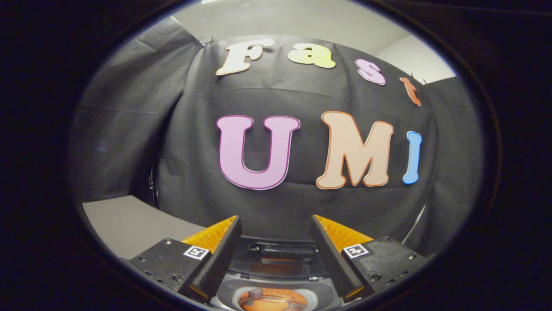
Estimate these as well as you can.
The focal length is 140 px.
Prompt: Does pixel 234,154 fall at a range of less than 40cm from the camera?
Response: nope

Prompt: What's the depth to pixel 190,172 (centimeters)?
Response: approx. 51.1cm

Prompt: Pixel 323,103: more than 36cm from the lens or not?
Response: yep

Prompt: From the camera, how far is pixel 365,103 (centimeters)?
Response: approx. 45.3cm

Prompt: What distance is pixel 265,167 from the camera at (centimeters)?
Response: approx. 48.4cm

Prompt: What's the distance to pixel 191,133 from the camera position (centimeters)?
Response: approx. 51.1cm

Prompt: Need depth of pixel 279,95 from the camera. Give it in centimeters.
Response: approx. 47.4cm

